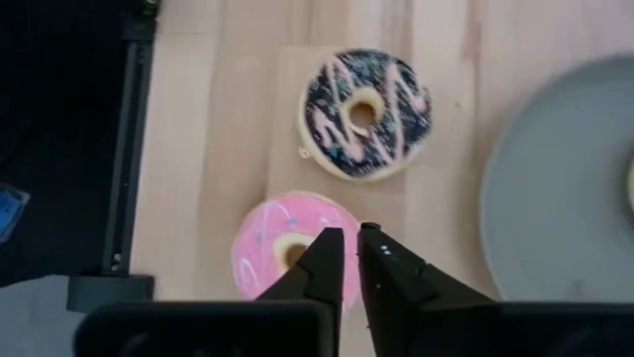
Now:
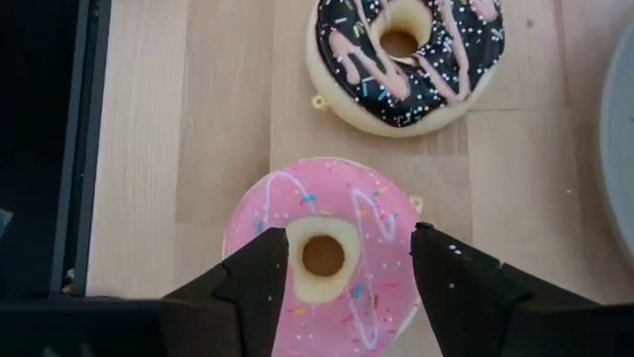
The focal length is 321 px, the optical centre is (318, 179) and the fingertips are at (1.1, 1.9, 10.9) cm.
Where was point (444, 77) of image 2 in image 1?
[386, 148]
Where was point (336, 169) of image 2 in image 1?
[311, 203]
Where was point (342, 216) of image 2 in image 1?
[311, 234]
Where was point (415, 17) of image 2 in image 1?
[374, 99]
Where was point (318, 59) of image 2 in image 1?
[305, 126]
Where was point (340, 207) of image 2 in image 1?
[311, 228]
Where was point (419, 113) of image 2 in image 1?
[368, 171]
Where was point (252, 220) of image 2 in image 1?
[254, 233]
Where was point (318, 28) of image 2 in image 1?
[306, 104]
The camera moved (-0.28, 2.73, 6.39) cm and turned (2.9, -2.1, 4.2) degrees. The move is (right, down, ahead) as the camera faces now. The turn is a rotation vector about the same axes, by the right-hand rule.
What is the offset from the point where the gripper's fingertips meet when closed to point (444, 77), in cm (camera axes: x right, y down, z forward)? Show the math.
Same point in image 1: (386, 148)
Lens distortion: small
With the camera's turn undone = (386, 148) rotated by (-2.9, 2.1, -4.2) degrees = (396, 159)
Shift in y = 159 - 77 = 82 px
Pixels from centre = 159 - 179 = -20 px
Depth = (focal length × move down - pixels from centre × move ahead) / shift = (321 × 2.73 - (-20) × 6.39) / 82 = (876.33 - (-127.8)) / 82 = 1004.13 / 82 = 12.2 cm
Right of the camera = (x - centre x) × depth / focal length = (444 - 318) × 12.2 / 321 = 4.8 cm
Down from the camera = (y - centre y) × depth / focal length = (77 - 179) × 12.2 / 321 = -3.9 cm
Offset = (right, down, depth) - fingertips = (4.8, -3.9, 12.2) - (1.1, 1.9, 10.9) = (3.7, -5.8, 1.3) cm
Between the fingers? no
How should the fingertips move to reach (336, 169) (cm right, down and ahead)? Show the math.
Same point in image 1: (311, 203)
Lens distortion: small
With the camera's turn undone = (311, 203) rotated by (-2.9, 2.1, -4.2) degrees = (325, 219)
Shift in y = 219 - 169 = 50 px
Pixels from centre = 219 - 179 = 40 px
Depth = (focal length × move down - pixels from centre × move ahead) / shift = (321 × 2.73 - 40 × 6.39) / 50 = (876.33 - 255.6) / 50 = 620.73 / 50 = 12.4 cm
Right of the camera = (x - centre x) × depth / focal length = (336 - 318) × 12.4 / 321 = 0.7 cm
Down from the camera = (y - centre y) × depth / focal length = (169 - 179) × 12.4 / 321 = -0.4 cm
Offset = (right, down, depth) - fingertips = (0.7, -0.4, 12.4) - (1.1, 1.9, 10.9) = (-0.4, -2.3, 1.5) cm
Between the fingers? no
